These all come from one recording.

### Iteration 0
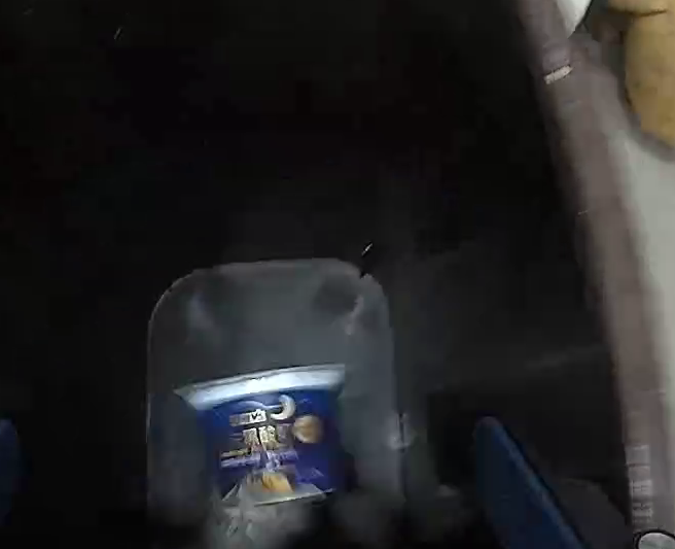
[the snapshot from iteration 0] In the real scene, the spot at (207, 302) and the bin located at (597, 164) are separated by 0.298 m, point to point.
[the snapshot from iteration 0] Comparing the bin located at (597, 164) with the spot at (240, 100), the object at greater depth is the spot at (240, 100).

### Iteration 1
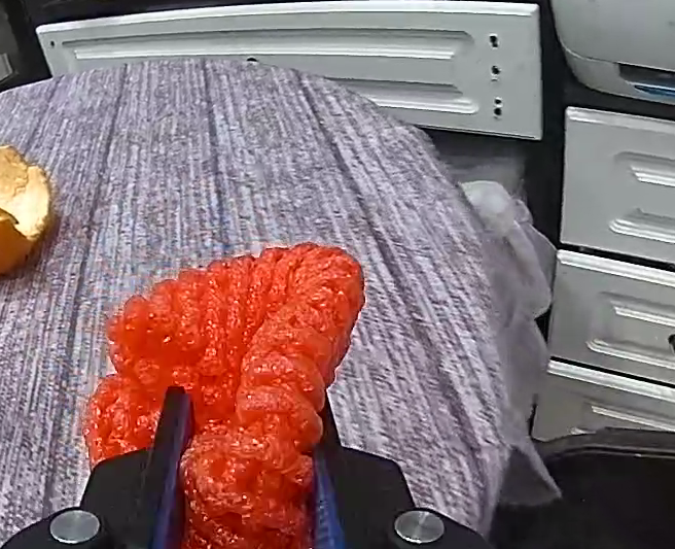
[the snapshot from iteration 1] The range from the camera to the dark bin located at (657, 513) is 0.400 m.
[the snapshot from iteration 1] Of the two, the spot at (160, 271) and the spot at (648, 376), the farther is the spot at (648, 376).
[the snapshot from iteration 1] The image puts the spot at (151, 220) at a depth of 0.364 m.
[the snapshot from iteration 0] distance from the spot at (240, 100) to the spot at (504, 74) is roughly 0.138 m
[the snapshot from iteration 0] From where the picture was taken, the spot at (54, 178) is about 0.275 m away.
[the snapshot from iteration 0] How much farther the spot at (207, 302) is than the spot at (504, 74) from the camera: 0.227 m.
